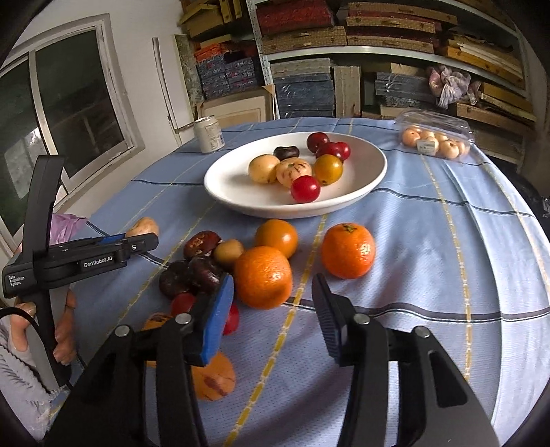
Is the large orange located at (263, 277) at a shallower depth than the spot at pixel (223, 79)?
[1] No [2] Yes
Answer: 2
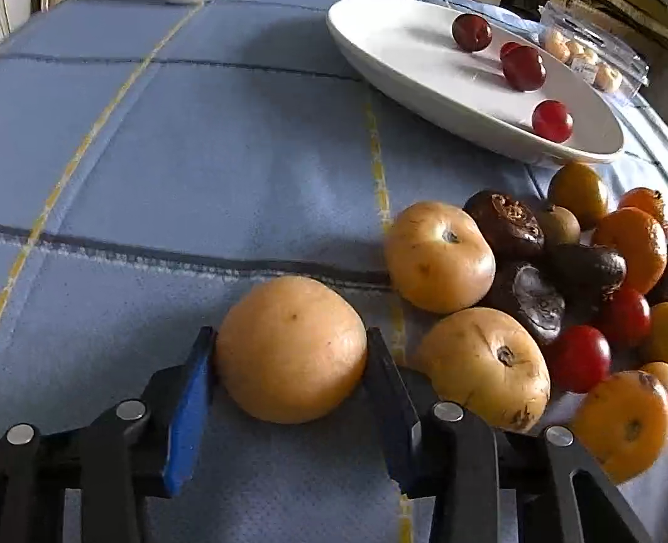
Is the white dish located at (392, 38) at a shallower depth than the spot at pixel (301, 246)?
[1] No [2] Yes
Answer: 1
